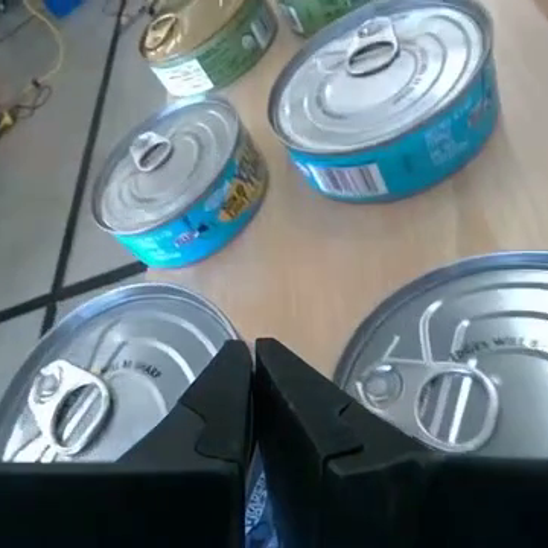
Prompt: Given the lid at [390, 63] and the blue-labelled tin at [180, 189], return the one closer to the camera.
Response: the lid

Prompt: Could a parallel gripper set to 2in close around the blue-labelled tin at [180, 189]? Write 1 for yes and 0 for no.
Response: 0

